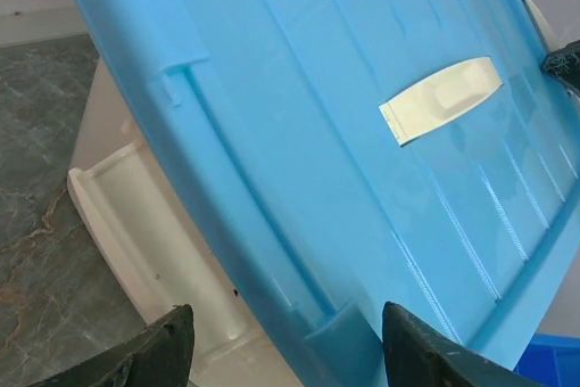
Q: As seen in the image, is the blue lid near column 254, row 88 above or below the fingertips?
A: Above
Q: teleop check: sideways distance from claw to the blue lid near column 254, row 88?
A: 0.4 inches left
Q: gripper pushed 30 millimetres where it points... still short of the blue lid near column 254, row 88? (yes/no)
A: Yes
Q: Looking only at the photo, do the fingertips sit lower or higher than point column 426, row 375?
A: Higher
